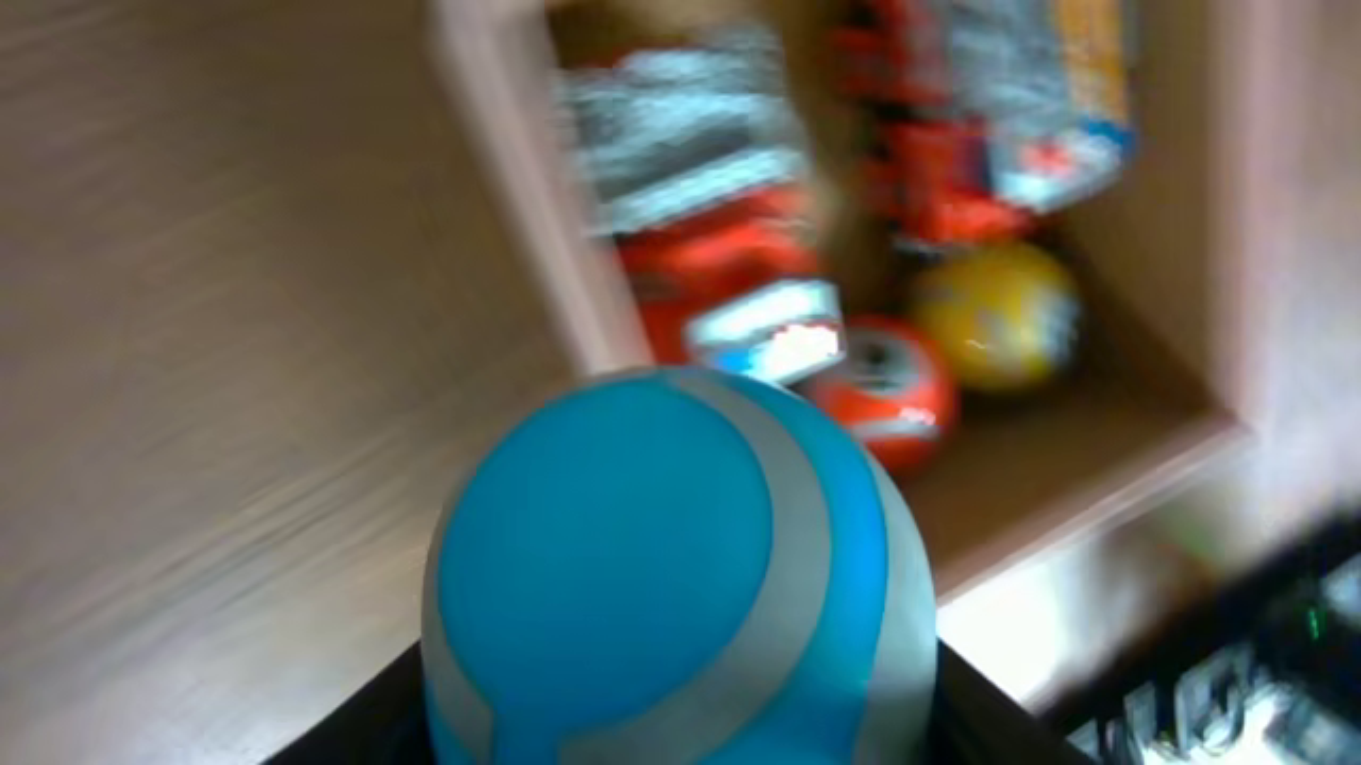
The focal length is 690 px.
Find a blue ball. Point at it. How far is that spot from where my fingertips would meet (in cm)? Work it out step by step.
Where the fingertips would meet: pixel (675, 628), depth ≈ 9.5 cm
Blue ball: pixel (677, 617), depth ≈ 6.1 cm
Ahead = object depth − fingertip depth = 6.1 − 9.5 = -3.4 cm
Right of the fingertips ≈ 0.0 cm
Down from the fingertips ≈ -1.3 cm
Straight-line distance = √(ahead² + right² + down²) = √((-3.4)² + 0.0² + (-1.3)²) = 3.6 cm
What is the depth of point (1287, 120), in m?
0.322
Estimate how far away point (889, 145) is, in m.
0.230
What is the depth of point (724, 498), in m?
0.066
